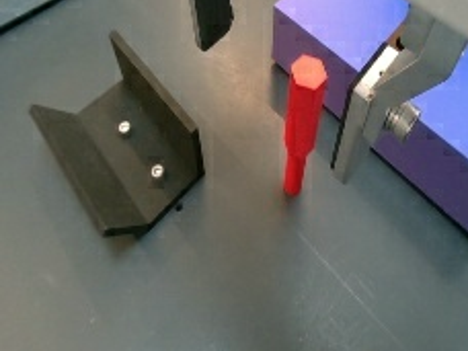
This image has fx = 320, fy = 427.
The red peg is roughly 0.020 m across.
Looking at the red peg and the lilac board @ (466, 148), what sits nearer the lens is the red peg.
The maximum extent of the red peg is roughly 0.097 m.
